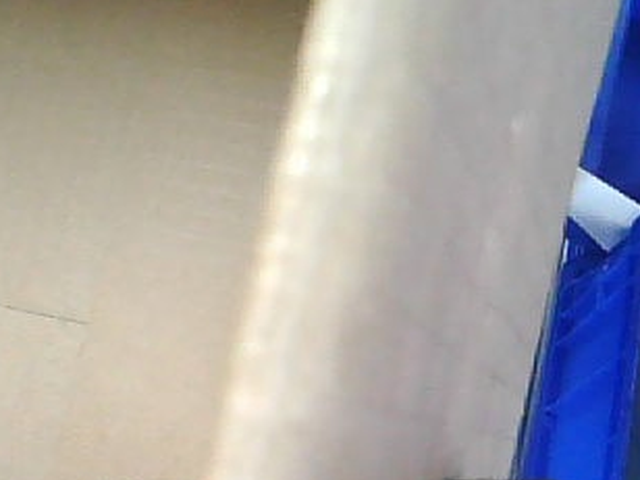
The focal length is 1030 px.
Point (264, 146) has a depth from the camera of 32.9 cm.
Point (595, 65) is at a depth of 17.3 cm.
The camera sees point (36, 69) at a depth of 35.9 cm.
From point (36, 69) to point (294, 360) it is 31.1 cm.
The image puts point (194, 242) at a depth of 33.1 cm.
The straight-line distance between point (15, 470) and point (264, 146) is 13.4 cm.
